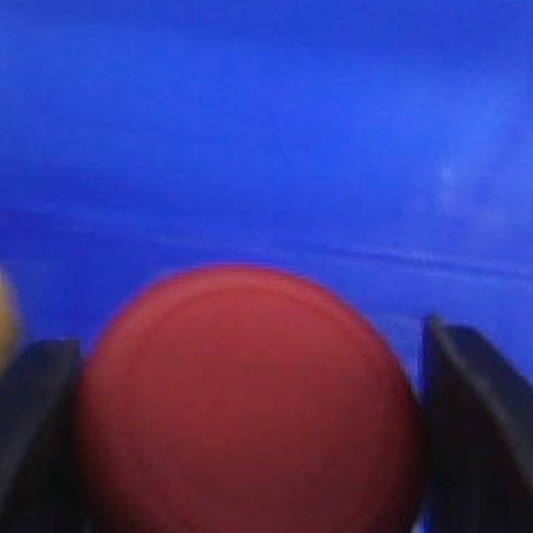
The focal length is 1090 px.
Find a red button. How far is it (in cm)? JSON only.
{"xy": [254, 445], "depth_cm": 10.2}
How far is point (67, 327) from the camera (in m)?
0.267
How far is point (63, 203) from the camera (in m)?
0.269
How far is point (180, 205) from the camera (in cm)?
26.2
